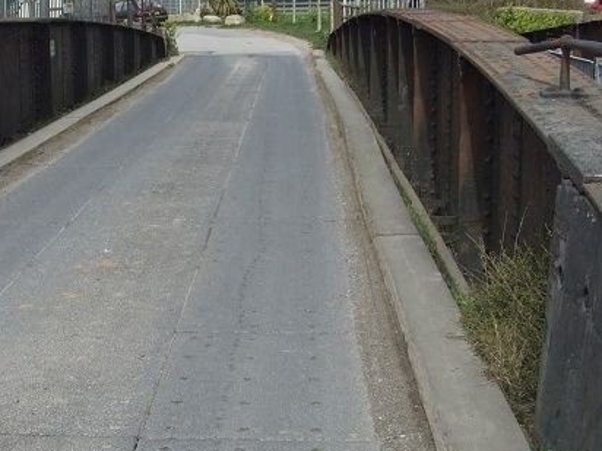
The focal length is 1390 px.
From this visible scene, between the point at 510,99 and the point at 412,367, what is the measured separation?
1.47 meters

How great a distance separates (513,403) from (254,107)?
56.5ft

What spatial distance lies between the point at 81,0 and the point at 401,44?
63.7 feet

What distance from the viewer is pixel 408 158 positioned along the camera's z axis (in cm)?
1379

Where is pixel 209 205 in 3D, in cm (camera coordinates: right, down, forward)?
(-82, -18, 1250)

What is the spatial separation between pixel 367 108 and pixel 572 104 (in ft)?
48.5

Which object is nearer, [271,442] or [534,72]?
[271,442]

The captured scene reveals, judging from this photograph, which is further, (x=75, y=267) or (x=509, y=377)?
(x=75, y=267)

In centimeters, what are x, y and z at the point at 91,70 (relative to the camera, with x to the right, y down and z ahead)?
(-377, -279, 2487)

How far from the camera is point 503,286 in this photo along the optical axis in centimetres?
709

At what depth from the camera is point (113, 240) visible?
35.2 ft

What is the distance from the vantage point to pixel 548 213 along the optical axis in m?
6.62

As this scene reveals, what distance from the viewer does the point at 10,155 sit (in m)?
15.5

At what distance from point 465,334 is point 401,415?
1149 mm

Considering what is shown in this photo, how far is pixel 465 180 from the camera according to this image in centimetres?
949

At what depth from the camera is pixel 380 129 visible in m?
18.3

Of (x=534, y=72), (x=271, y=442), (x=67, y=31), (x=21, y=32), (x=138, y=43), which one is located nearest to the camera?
(x=271, y=442)

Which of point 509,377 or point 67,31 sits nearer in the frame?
point 509,377

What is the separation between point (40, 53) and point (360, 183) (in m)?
7.73

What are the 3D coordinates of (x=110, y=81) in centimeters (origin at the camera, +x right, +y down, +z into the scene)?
(-382, -290, 2777)

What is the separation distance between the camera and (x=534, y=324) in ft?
21.4

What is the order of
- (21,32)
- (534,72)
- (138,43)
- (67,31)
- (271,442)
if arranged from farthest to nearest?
(138,43), (67,31), (21,32), (534,72), (271,442)

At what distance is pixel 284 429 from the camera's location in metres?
6.26
